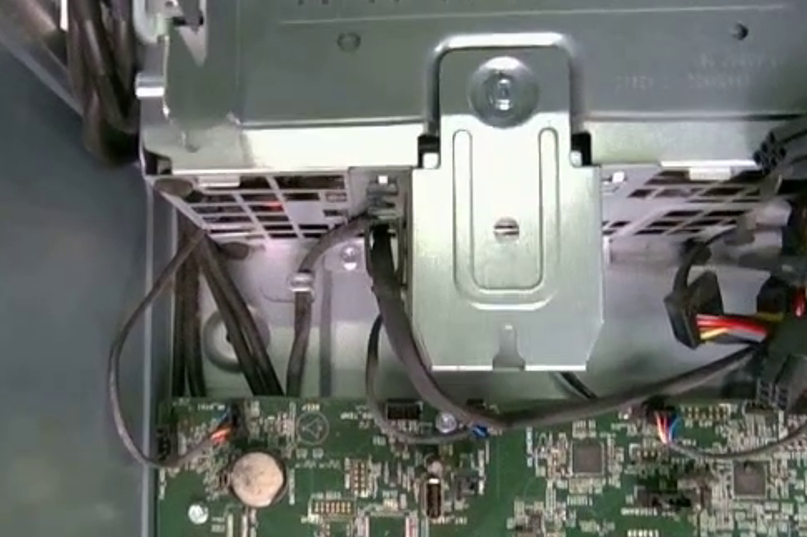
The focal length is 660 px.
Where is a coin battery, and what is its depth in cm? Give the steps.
Pixel: (258, 474)
Edges: (237, 498), (276, 459)
Span in the image = √((276 - 237)² + (498 - 459)²) = 55 px
True span ≈ 2.1 cm
Depth = focal length · true span / span in the image = 660 · 2.1 / 55 = 25.2 cm
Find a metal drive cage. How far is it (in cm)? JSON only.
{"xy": [500, 190], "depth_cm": 16.8}
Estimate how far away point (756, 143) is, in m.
0.167
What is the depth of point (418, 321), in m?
0.168
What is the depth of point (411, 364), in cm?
17.9
